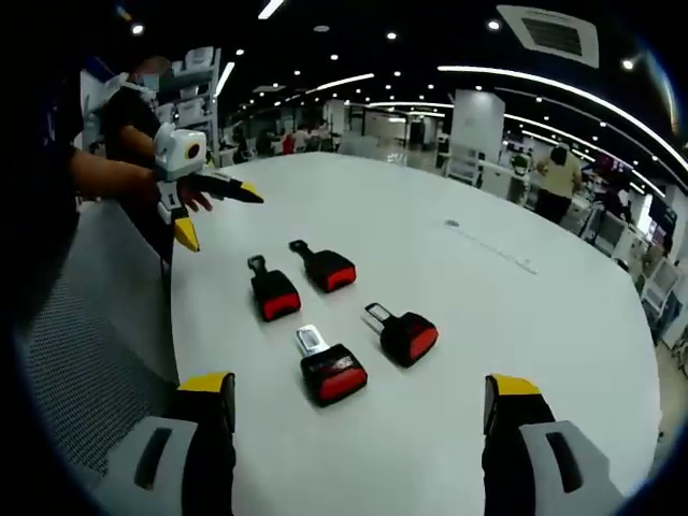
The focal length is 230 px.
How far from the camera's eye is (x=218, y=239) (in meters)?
0.42

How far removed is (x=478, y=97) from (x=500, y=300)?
5516mm

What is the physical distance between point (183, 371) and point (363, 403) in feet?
0.65

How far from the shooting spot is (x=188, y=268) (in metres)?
0.33

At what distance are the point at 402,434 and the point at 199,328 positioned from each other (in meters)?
0.26

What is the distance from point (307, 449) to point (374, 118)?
251.44 inches

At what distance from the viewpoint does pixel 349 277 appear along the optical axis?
0.32m

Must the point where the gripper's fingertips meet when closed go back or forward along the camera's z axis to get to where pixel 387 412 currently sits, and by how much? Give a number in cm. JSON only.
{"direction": "forward", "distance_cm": 5.1}

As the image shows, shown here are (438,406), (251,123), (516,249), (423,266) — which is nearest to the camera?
(438,406)

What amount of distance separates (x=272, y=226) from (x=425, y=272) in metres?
0.33

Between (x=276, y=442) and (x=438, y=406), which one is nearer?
(x=276, y=442)

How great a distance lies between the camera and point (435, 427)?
0.16 m

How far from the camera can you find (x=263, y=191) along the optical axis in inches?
26.46

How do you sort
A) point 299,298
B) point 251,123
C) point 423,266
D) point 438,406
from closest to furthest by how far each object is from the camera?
1. point 438,406
2. point 299,298
3. point 423,266
4. point 251,123

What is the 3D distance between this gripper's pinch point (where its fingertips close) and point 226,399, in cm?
8.2

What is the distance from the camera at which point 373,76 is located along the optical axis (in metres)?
4.23

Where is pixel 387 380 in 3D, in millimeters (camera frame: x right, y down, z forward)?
(36, 112, 204)

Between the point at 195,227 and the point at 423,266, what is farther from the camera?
the point at 195,227

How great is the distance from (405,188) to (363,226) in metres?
0.37

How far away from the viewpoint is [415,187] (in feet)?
2.54

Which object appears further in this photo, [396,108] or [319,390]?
[396,108]

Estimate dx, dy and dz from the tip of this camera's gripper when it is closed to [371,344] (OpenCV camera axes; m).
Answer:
(0.018, 0.023, 0.114)

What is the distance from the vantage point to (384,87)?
185.00 inches

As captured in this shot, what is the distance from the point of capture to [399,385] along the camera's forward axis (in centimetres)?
19.9

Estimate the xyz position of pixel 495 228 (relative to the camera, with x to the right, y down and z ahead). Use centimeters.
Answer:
(39.4, -10.6, 53.1)

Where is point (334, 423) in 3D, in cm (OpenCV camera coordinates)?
(-1.4, 13.7, 16.6)

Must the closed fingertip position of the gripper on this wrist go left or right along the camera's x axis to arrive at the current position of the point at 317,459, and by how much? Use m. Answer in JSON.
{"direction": "left", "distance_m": 0.032}
